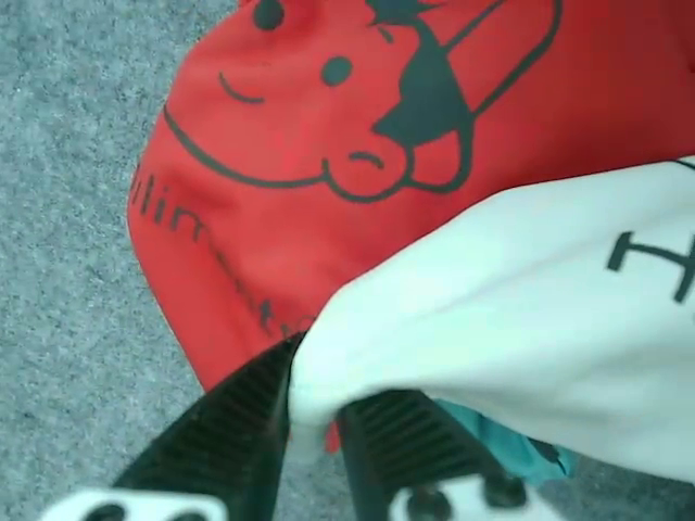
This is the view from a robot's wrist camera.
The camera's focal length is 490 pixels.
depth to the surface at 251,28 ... 15.4 centimeters.
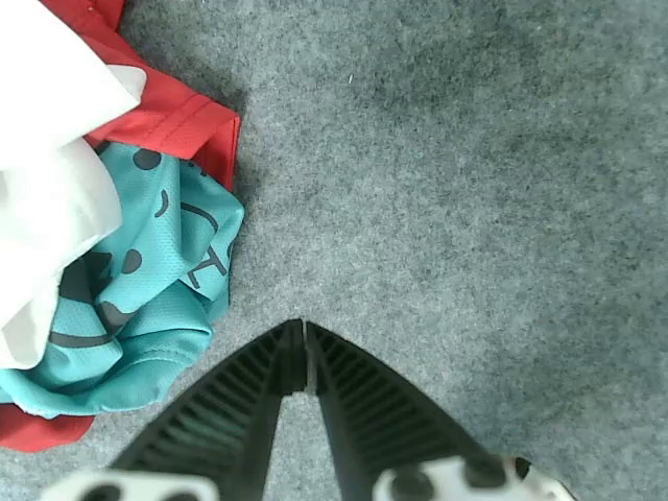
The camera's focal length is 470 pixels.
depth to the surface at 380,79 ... 19.9 centimeters.
